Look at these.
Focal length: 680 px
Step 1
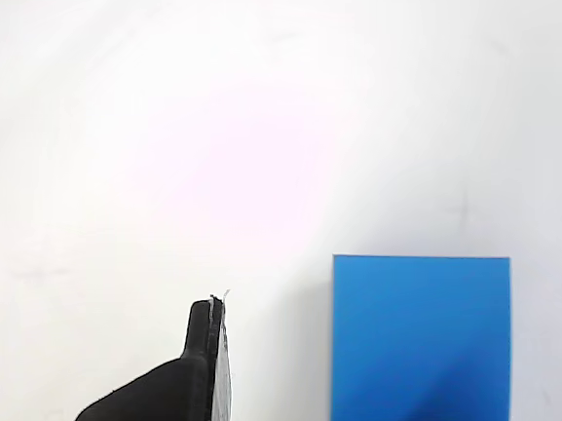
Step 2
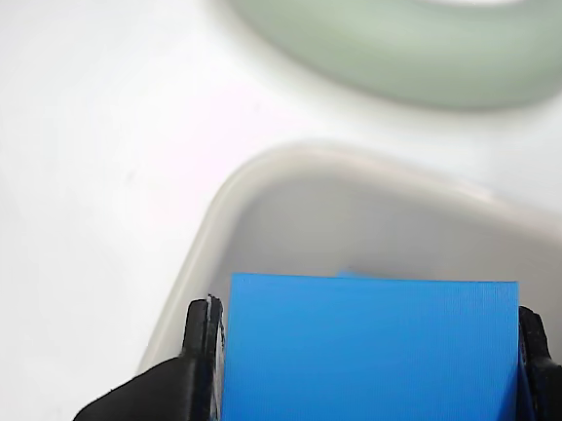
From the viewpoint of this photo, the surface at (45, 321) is thirty centimetres away.
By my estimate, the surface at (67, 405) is twenty-eight centimetres from the camera.
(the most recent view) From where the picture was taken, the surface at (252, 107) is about thirty-six centimetres away.
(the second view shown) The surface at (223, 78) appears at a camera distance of thirty-seven centimetres.
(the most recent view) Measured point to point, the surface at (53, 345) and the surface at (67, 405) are three centimetres apart.
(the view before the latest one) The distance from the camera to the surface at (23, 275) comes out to twenty-three centimetres.
